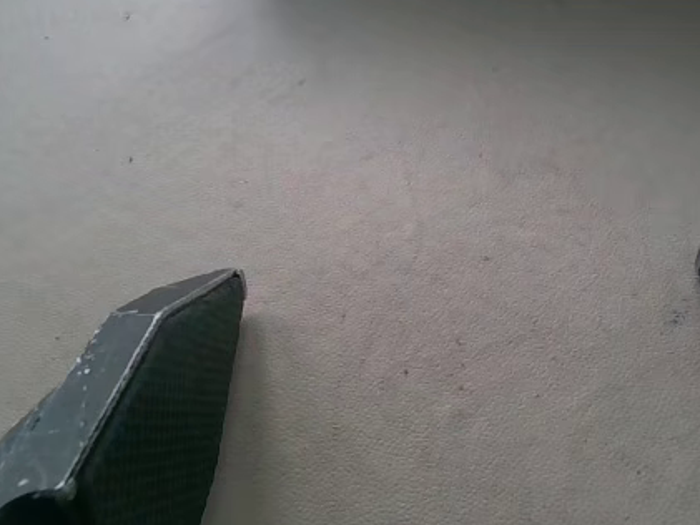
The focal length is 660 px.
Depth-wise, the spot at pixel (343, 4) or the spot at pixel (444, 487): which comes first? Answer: The spot at pixel (444, 487)
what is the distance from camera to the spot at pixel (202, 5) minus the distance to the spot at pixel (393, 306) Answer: Around 0.07 m
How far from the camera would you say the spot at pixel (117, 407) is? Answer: Around 0.07 m
